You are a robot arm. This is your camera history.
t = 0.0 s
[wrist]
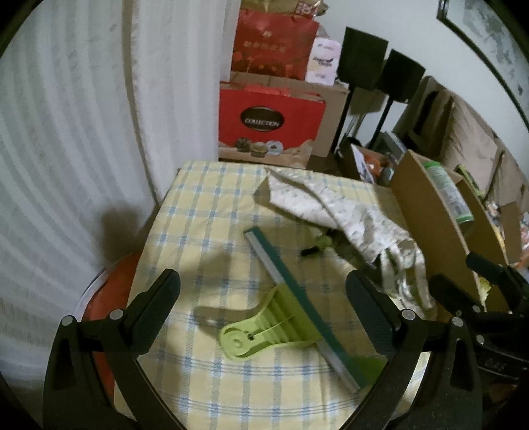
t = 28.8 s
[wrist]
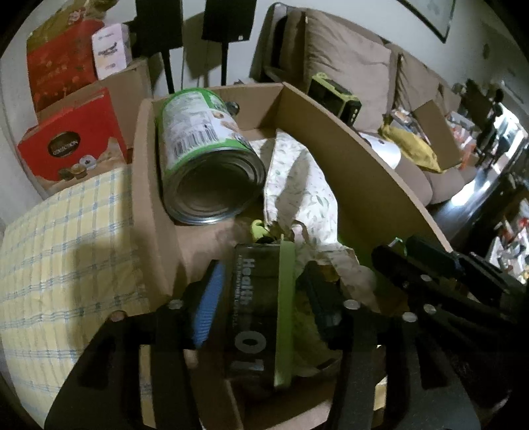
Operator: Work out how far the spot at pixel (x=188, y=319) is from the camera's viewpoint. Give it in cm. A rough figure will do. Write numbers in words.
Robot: Seven centimetres.
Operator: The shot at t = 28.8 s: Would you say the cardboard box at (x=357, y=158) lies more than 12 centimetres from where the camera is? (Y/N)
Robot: Y.
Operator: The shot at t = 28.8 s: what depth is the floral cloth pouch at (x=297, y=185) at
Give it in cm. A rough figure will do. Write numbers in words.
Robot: Twenty centimetres.
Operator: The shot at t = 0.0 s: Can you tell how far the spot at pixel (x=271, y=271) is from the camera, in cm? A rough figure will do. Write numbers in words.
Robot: Twenty-two centimetres.
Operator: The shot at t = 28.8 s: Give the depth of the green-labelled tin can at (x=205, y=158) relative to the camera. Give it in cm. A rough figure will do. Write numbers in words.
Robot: Fifteen centimetres.
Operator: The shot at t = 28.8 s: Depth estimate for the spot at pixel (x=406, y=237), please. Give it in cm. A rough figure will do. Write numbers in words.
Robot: Seventeen centimetres.
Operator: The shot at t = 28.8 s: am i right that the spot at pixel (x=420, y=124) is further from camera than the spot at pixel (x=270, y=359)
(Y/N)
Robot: Y.
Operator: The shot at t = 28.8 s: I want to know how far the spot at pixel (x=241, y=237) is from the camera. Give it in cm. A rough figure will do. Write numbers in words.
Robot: Twenty-two centimetres.
